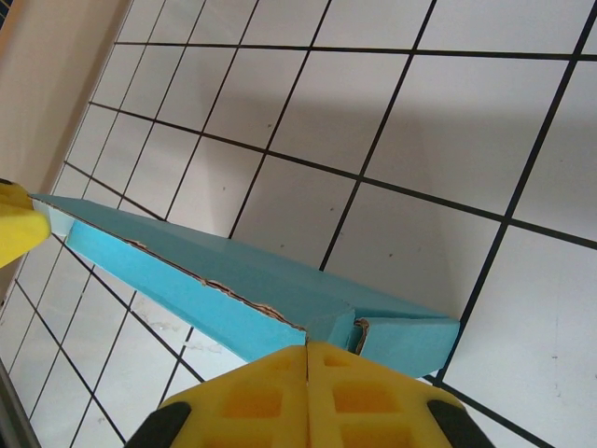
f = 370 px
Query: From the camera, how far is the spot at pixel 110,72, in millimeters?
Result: about 551 millimeters
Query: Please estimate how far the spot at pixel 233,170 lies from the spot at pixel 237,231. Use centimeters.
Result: about 6.1 centimeters
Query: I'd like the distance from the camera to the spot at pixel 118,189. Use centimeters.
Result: about 45.9 centimeters
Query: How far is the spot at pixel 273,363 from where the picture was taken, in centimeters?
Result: about 7.8 centimeters
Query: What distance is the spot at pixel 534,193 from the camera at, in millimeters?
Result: about 203 millimeters
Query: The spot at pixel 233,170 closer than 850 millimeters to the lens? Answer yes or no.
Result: yes
